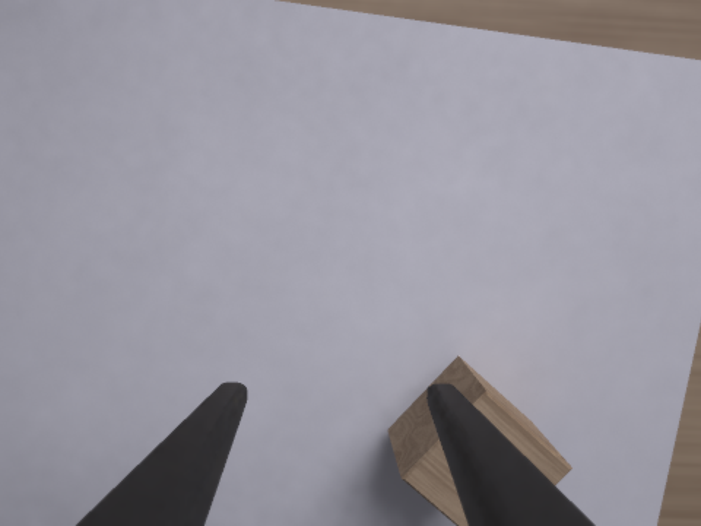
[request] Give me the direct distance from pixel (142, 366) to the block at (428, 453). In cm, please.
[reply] approximately 12.5 centimetres
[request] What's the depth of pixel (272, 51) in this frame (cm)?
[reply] approximately 23.8 centimetres
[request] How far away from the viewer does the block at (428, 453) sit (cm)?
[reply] approximately 21.8 centimetres
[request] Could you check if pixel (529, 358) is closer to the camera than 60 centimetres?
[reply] yes
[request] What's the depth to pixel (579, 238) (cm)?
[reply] approximately 25.6 centimetres
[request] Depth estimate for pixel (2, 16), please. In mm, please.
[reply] approximately 230 millimetres
